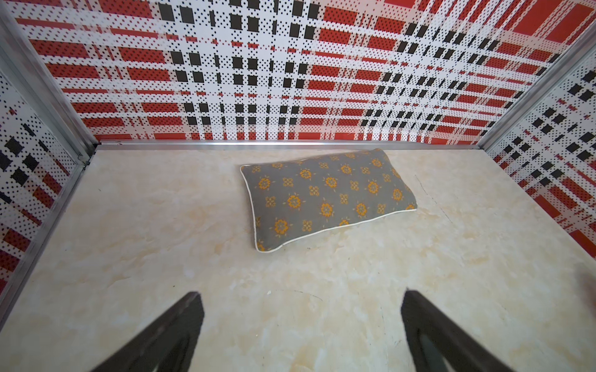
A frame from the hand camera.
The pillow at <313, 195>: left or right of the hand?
Right, that's it.

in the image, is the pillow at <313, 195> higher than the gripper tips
Yes.

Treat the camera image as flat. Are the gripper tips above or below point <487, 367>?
In the camera image, the gripper tips are above point <487, 367>.

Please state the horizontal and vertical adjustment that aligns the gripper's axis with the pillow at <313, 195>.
Shift 0.023 m to the right and 0.107 m down.

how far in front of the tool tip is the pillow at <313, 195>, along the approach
Roughly 0.278 m.

